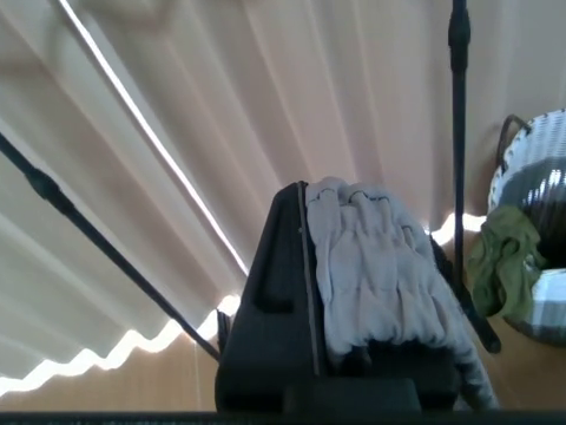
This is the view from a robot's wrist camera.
For this image, determine the depth of the spot at (448,151).
A: 0.107 metres
B: 0.498 metres
C: 1.078 metres
D: 0.230 metres
Answer: C
Camera distance of the spot at (41,333)?
A: 1.242 metres
B: 5.844 metres
C: 2.694 metres
D: 0.573 metres
Answer: A
Which is closer to where the photo was taken from, the spot at (129,150) or the spot at (405,185)?
A: the spot at (405,185)
B: the spot at (129,150)
Answer: B
Which is nearer to the camera, would you say: the spot at (330,65) or the spot at (164,223)?
A: the spot at (330,65)
B: the spot at (164,223)
Answer: A
Tell me the distance from the viewpoint to the spot at (381,133).
A: 1.002 metres
B: 1.807 metres
C: 0.555 metres
D: 3.258 metres
Answer: A
Length of the straight line joining the spot at (129,150) and the spot at (448,151)?
A: 0.834 metres
B: 1.402 metres
Answer: A
